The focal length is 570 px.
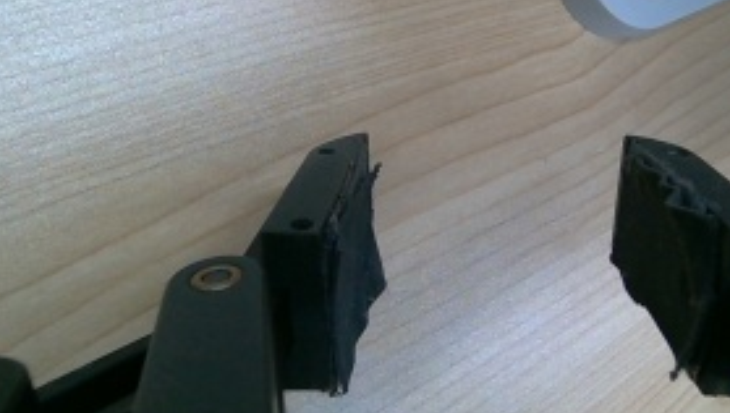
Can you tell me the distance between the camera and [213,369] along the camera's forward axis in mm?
59

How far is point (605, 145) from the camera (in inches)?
6.08

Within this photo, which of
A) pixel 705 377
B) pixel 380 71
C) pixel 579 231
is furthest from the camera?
pixel 579 231

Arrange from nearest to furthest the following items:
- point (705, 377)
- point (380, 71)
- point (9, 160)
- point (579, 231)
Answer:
1. point (705, 377)
2. point (9, 160)
3. point (380, 71)
4. point (579, 231)

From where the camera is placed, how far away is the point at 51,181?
0.374 feet

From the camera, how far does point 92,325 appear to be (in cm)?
11.8

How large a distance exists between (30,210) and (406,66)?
0.267 ft

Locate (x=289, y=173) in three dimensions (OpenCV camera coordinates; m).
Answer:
(-0.016, -0.007, 0.127)

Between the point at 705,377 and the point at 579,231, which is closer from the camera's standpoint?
the point at 705,377

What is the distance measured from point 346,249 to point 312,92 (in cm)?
5.5

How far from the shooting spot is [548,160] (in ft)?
0.487

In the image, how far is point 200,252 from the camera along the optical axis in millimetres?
123

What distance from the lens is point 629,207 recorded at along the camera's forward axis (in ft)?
0.297

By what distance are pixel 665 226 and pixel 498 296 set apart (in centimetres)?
7.1

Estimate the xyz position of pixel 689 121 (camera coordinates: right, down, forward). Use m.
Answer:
(0.101, -0.026, 0.164)

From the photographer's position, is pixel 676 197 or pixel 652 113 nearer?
pixel 676 197

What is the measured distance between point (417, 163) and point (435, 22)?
0.114 feet

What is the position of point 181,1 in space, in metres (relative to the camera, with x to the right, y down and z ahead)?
(-0.037, -0.042, 0.118)

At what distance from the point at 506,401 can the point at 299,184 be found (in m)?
0.095

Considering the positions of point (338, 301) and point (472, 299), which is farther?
point (472, 299)

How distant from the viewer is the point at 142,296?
0.395 ft

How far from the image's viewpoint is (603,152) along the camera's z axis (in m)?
0.154
